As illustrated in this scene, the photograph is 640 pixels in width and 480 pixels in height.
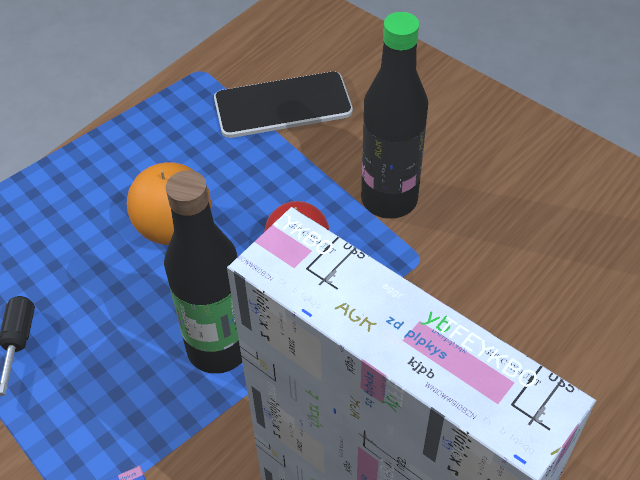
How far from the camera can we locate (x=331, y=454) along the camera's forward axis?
2.077 ft

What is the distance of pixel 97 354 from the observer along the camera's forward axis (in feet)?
2.851

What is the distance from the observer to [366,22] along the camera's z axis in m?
1.148

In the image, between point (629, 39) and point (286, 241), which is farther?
point (629, 39)

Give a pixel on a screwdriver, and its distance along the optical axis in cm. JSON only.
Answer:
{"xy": [14, 332], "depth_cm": 85.7}

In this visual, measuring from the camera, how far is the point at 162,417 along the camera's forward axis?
82.9 cm

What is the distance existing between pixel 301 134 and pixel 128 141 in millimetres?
192

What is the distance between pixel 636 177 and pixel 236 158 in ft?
1.408

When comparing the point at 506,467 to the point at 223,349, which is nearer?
the point at 506,467

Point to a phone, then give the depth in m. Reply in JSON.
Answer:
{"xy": [282, 104], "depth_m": 1.052}

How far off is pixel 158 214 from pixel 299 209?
0.135 m

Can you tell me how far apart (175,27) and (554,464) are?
86.41 inches

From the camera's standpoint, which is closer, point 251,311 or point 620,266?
point 251,311

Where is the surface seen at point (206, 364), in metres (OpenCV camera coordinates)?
(-0.103, 0.113, 0.843)

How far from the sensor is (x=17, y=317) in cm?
86.7

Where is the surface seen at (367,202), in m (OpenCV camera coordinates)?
(0.049, -0.039, 0.959)

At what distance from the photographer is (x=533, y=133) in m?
1.031

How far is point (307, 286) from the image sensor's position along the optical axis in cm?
53.2

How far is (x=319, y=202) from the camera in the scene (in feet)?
3.201
